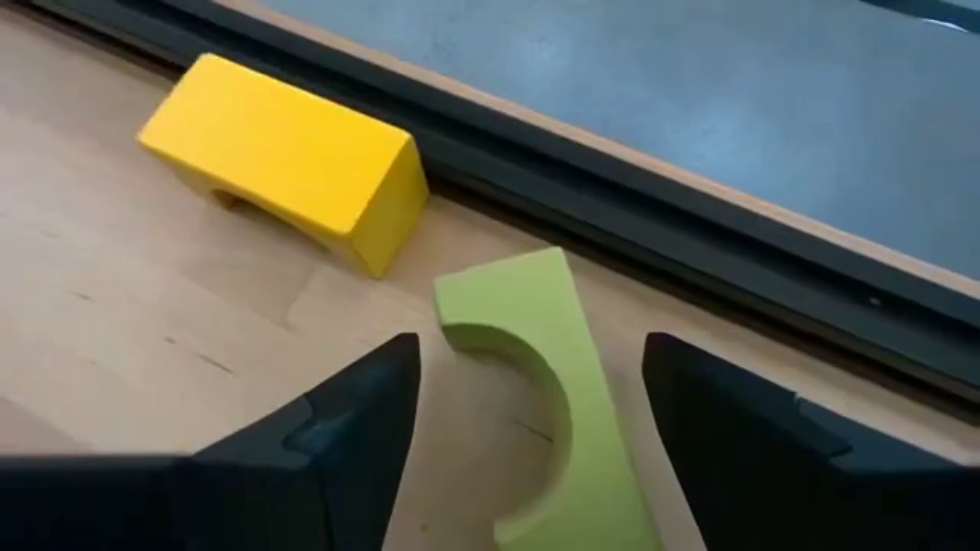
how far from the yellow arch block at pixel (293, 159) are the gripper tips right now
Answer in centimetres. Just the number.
7.1
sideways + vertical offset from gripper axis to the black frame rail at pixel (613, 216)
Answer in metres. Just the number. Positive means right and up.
[0.019, 0.026]
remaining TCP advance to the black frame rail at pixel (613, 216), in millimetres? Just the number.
20
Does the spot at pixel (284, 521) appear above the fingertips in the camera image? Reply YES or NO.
NO.
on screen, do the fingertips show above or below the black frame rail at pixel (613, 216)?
Below.
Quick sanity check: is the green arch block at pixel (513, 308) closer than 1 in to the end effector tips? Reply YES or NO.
YES.
